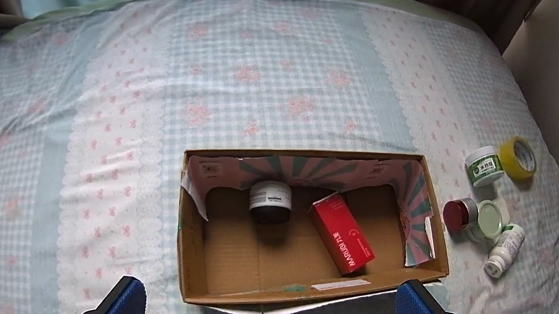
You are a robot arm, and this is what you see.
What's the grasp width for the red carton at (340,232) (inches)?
Approximately 2.0 inches.
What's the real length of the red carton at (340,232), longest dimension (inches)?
Approximately 4.1 inches.
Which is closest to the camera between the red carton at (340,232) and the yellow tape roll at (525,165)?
The red carton.
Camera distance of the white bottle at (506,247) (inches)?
Approximately 15.8 inches.
